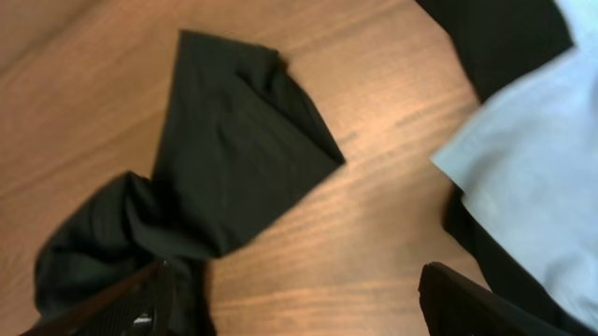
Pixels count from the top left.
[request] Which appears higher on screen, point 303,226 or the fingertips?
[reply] point 303,226
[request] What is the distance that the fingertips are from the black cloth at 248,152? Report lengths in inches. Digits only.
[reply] 8.1
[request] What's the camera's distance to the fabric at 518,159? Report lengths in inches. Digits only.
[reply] 7.7
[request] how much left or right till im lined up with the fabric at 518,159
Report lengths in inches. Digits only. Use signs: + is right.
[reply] 5.6
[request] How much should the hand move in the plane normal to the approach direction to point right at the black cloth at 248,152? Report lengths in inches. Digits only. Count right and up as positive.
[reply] -1.9, -1.4
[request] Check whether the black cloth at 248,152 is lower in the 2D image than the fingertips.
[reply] no
